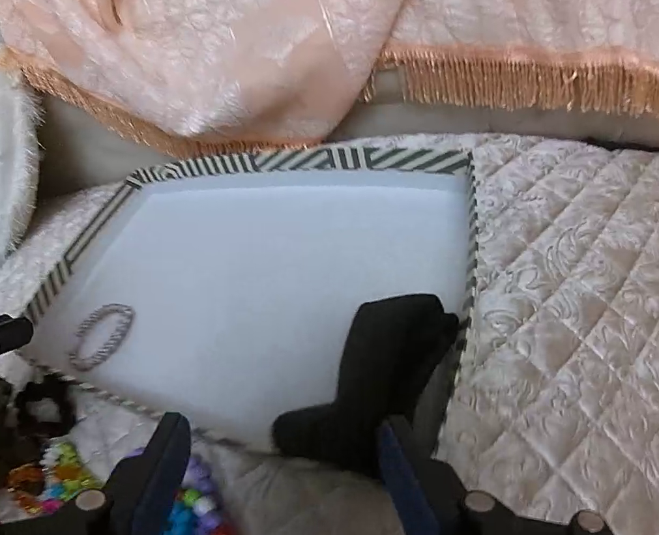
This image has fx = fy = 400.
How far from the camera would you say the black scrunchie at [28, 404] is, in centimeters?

23.1 centimeters

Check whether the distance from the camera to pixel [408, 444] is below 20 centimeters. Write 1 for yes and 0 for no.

1

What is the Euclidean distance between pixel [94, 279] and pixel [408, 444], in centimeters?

33.0 centimeters

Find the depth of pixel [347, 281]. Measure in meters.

0.253 meters

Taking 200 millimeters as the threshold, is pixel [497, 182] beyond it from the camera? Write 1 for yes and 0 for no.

1

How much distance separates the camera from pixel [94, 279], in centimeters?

32.3 centimeters

